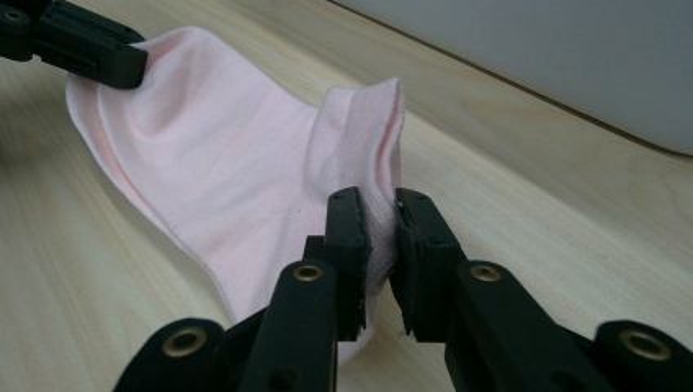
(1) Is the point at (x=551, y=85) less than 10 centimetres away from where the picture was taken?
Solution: No
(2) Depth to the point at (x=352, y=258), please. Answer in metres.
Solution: 0.08
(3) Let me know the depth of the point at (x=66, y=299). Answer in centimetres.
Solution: 16
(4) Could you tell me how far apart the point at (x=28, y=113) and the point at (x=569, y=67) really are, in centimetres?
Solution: 30
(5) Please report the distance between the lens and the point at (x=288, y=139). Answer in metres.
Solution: 0.17
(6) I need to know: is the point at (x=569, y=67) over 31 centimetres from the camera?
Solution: No
